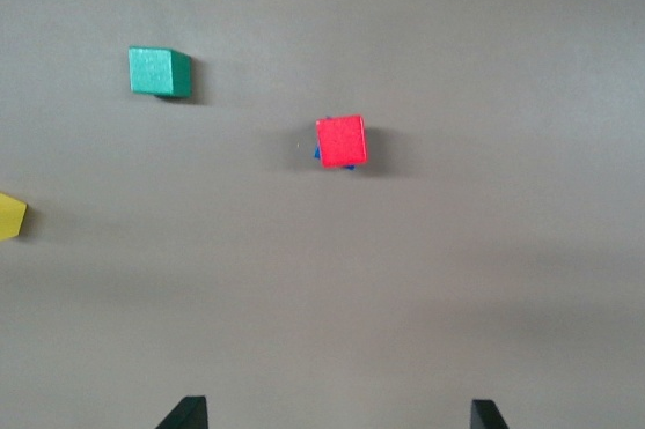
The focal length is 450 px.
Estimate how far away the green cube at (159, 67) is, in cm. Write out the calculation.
Actual size ≈ 5.2 cm
Edge pixels: (158, 95), (161, 47)
Apparent size = √((161 - 158)² + (95 - 47)²) = 48 px
Distance = focal length × actual size / apparent size = 450 × 5.2 / 48 = 48.8 cm
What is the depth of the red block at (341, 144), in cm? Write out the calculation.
Actual size ≈ 5.2 cm
Edge pixels: (338, 117), (344, 166)
Apparent size = √((344 - 338)² + (166 - 117)²) = 49 px
Distance = focal length × actual size / apparent size = 450 × 5.2 / 49 = 47.8 cm
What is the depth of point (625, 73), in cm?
54.9
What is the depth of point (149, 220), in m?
0.60
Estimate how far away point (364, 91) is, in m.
0.56
